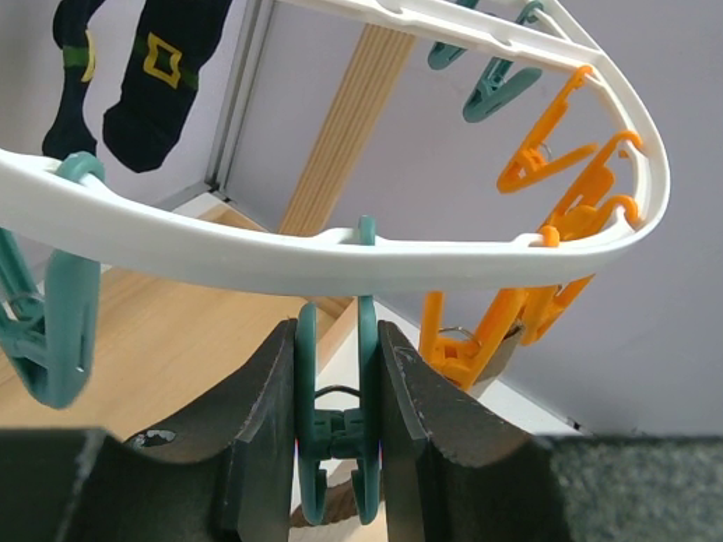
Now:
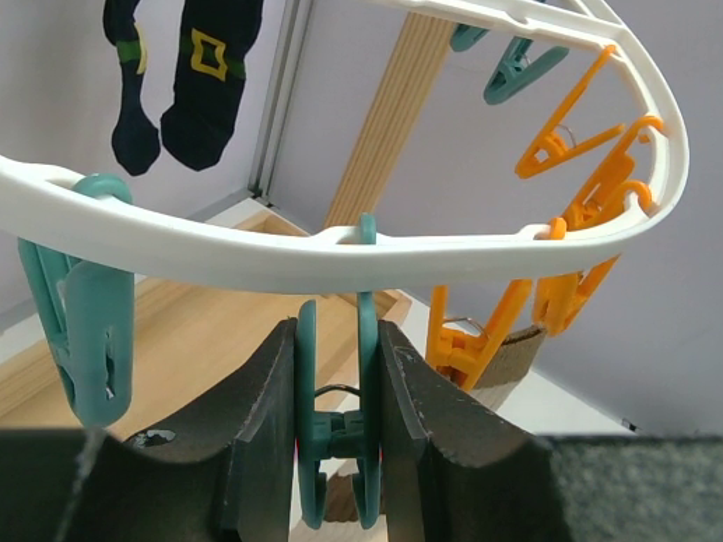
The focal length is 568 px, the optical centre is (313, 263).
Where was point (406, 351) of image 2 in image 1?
on the gripper
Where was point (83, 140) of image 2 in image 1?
[33, 133]
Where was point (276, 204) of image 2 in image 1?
[233, 199]
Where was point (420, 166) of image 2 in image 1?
[380, 166]
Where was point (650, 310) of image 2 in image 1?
[600, 313]
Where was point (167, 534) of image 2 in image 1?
on the gripper
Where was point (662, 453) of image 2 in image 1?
on the gripper
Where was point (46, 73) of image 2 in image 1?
out of view
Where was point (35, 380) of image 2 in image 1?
out of view
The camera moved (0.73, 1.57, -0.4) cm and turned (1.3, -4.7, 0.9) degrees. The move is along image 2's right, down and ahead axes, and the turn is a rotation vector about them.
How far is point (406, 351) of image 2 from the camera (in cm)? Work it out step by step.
In image 1: it moves with the camera, so can't triangulate
Depth by eye ≈ 12.2 cm
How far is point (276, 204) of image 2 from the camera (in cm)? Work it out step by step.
In image 1: (233, 199)
Lens distortion: small
Without the rotation = (233, 199) rotated by (-1.3, 4.7, -0.9) degrees = (279, 213)
Shift in y = 213 − 204 = 9 px, too small to triangulate
Depth by eye ≈ 95.7 cm
